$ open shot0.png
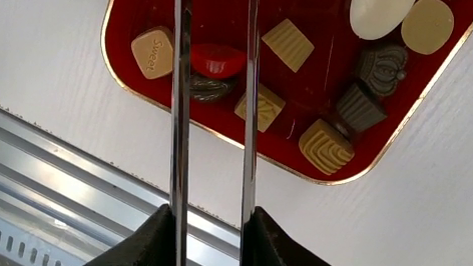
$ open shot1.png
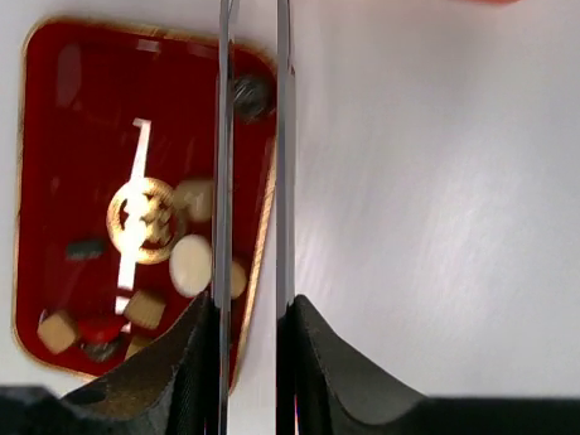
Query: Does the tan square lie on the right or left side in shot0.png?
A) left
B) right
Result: A) left
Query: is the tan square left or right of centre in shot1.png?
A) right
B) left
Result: B) left
